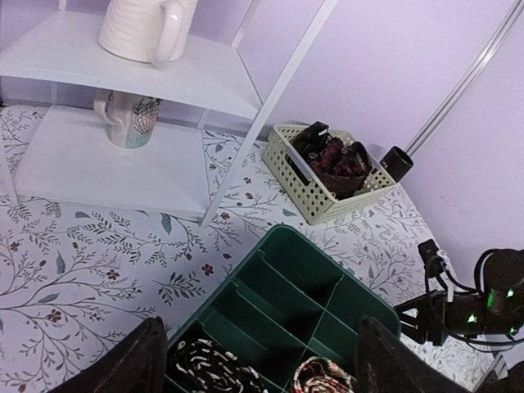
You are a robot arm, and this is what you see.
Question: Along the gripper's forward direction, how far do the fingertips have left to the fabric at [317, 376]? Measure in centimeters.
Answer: It's 7.9 cm.

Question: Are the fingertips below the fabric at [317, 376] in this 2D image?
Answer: No.

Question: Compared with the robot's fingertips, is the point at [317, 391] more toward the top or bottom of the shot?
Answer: The point at [317, 391] is closer to the bottom edge than the robot's fingertips.

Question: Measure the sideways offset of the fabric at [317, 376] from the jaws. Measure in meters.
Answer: Maybe 0.061 m right.

